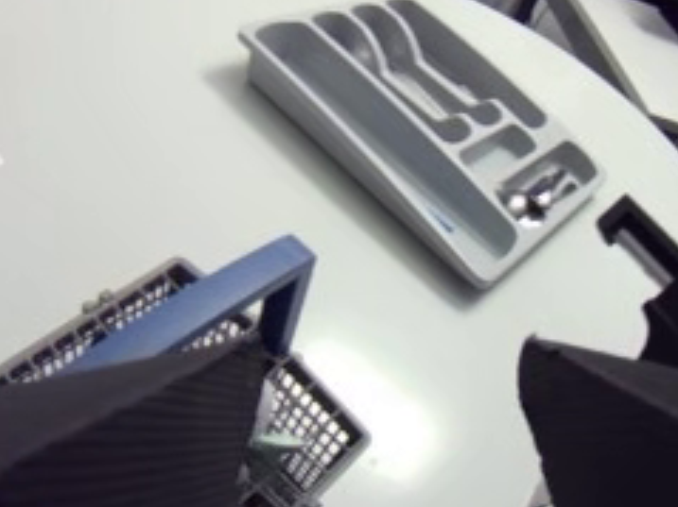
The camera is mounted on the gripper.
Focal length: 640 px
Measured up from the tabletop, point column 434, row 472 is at 0.0 cm.
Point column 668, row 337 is 26.0 cm above the tabletop.
